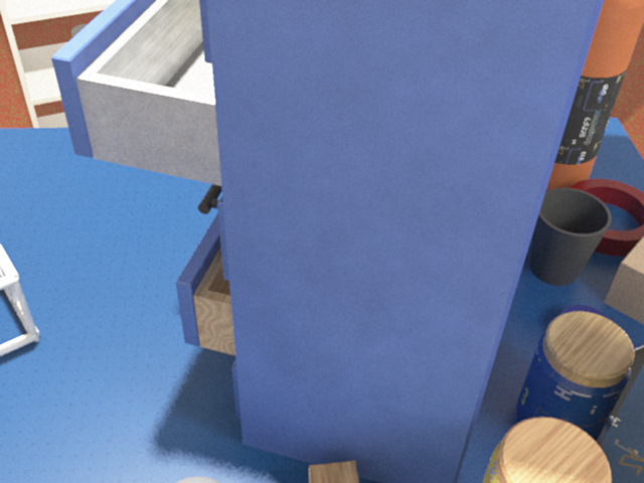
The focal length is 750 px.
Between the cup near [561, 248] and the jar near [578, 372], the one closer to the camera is the jar.
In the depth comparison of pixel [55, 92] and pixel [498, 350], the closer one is pixel [498, 350].
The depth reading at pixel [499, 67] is 33.9 cm.
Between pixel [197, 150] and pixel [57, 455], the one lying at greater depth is pixel [57, 455].
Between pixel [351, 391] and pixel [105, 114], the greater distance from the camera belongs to pixel [351, 391].
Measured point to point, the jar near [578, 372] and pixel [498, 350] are 15.0 cm apart.
